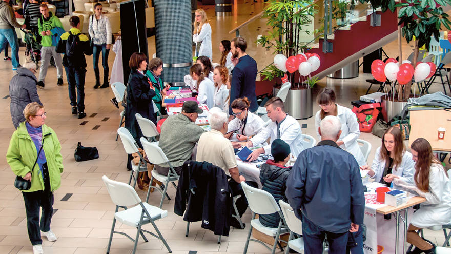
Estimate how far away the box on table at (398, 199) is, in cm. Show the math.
Edges: (384, 197), (409, 197)
Real size ~ 20.8 cm
Size in the image = 409 - 384 = 25 px
Focal length ~ 440 px
Distance from the camera = focal length * real size / size in the image = 440 * 20.8 / 25 = 366.1 cm
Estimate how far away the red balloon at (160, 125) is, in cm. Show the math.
Edges: (166, 118), (159, 134)
Real size ~ 23.9 cm
Size in the image = sqrt((166 - 159)**2 + (134 - 118)**2) = 17 px
Distance from the camera = focal length * real size / size in the image = 440 * 23.9 / 17 = 618.6 cm
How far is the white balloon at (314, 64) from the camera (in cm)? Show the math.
Edges: (310, 56), (316, 70)
Real size ~ 26.0 cm
Size in the image = sqrt((316 - 310)**2 + (70 - 56)**2) = 15 px
Distance from the camera = focal length * real size / size in the image = 440 * 26.0 / 15 = 762.7 cm
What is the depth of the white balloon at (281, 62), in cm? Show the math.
Edges: (281, 53), (281, 70)
Real size ~ 30.1 cm
Size in the image = 70 - 53 = 17 px
Distance from the camera = focal length * real size / size in the image = 440 * 30.1 / 17 = 779.1 cm
